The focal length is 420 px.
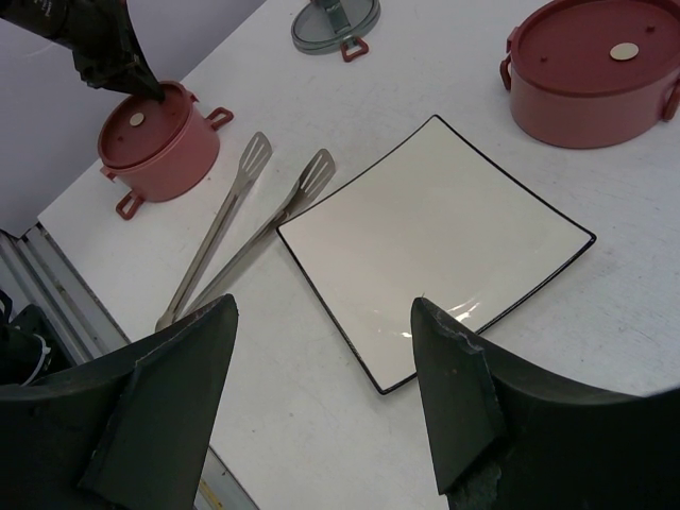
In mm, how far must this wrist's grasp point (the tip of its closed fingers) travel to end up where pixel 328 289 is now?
249

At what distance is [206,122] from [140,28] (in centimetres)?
27.3

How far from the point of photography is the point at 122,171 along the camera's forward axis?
1.718 feet

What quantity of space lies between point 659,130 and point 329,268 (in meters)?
0.335

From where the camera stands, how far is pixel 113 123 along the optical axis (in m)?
0.579

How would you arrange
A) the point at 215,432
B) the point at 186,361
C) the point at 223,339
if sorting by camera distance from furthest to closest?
the point at 215,432
the point at 223,339
the point at 186,361

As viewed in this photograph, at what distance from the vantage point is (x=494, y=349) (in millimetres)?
97

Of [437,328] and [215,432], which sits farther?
[215,432]

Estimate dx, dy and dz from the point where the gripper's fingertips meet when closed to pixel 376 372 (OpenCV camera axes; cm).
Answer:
(3.6, 7.4, 19.0)

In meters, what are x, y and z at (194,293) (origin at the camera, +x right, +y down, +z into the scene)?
(-0.165, 0.037, 0.470)

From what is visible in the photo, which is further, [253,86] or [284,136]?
[253,86]

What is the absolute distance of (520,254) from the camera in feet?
1.156

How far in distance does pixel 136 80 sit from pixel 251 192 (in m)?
0.200

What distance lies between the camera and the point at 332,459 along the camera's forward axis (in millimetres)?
336

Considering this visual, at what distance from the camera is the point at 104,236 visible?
582mm

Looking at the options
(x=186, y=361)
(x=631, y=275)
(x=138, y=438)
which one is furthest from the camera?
(x=631, y=275)

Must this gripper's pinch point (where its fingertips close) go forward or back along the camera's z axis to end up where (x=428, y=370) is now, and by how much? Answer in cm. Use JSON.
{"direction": "back", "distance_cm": 2.5}

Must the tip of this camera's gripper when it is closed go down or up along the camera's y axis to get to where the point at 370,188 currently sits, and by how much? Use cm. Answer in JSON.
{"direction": "up", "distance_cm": 9.4}

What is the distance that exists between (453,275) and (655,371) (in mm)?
159

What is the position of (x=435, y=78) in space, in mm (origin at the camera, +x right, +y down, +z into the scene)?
(118, -229, 517)

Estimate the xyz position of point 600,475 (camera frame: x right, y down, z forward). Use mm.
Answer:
(31, 25, 48)

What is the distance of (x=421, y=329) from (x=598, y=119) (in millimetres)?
340

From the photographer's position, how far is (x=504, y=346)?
335 mm

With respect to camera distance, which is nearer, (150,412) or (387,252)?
(150,412)

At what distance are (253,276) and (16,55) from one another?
19.96 inches

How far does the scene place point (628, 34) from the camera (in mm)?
373

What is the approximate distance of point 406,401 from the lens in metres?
0.339
